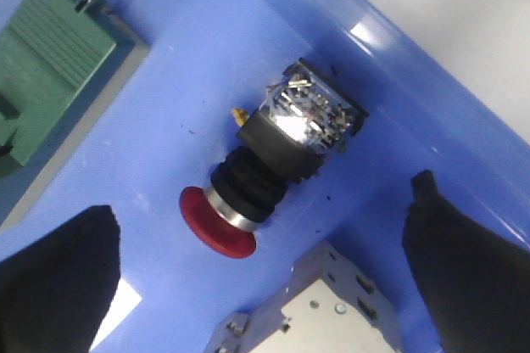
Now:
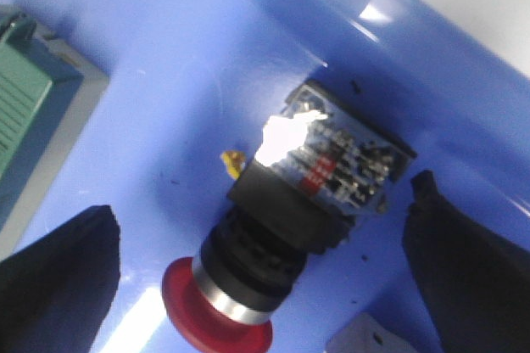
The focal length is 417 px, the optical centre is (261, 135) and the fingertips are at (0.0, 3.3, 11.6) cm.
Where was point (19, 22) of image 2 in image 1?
out of view
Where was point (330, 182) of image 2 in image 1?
[309, 129]
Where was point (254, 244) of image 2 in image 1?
[251, 171]
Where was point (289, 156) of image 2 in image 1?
[283, 110]
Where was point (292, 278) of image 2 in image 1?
[275, 199]
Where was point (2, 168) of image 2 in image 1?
[67, 105]
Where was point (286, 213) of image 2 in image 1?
[277, 149]
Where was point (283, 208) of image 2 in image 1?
[275, 146]
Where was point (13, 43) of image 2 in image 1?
[90, 14]
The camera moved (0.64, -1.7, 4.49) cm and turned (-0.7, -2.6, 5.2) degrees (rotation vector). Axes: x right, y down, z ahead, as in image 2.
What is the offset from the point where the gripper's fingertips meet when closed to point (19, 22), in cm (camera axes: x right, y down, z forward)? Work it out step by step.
Match in image 1: out of view, so can't triangulate
Depth by eye ≈ 11.9 cm
Right of the camera = (x − centre x) × depth ÷ focal length = (19 − 261) × 11.9 ÷ 417 = -6.9 cm
Down from the camera = (y − centre y) × depth ÷ focal length = (22 − 135) × 11.9 ÷ 417 = -3.2 cm
From the fingertips = (right, down, depth) − fingertips = (-6.9, -3.2, 11.9) − (0.0, 3.3, 11.6) = (-6.9, -6.5, 0.3) cm
Between the fingers? no
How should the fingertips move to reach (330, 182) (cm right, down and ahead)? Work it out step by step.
Match in image 1: (309, 129)
Lens distortion: small
Without the rotation = (309, 129) rotated by (0.7, 2.6, -5.2) degrees = (327, 119)
Disparity in y = 119 − 182 = -63 px
Pixels from centre = 119 − 135 = -16 px
Depth = (focal length × move down − pixels from centre × move ahead) ÷ disparity = (417 × (-1.7) − (-16) × 4.49) ÷ (-63) = (-708.9 − (-71.84)) ÷ (-63) = -637.06 ÷ (-63) = 10.1 cm
Right of the camera = (x − centre x) × depth ÷ focal length = (330 − 261) × 10.1 ÷ 417 = 1.7 cm
Down from the camera = (y − centre y) × depth ÷ focal length = (182 − 135) × 10.1 ÷ 417 = 1.1 cm
From the fingertips = (right, down, depth) − fingertips = (1.7, 1.1, 10.1) − (0.0, 3.3, 11.6) = (1.7, -2.2, -1.5) cm
Between the fingers? no
